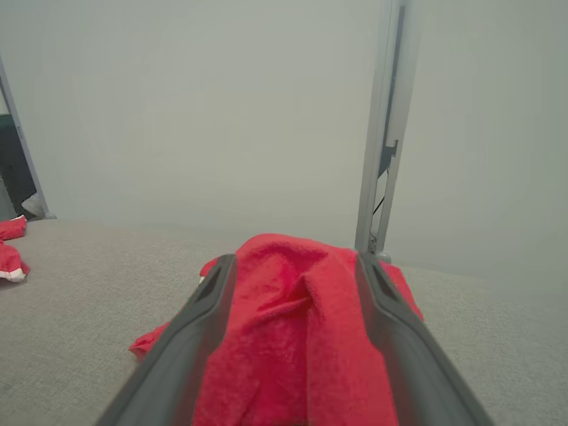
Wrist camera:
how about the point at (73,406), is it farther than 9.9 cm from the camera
yes

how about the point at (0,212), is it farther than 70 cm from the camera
yes

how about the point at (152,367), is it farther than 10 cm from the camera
no

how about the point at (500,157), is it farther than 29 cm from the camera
yes

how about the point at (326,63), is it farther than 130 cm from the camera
no

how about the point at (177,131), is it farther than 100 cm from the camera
no

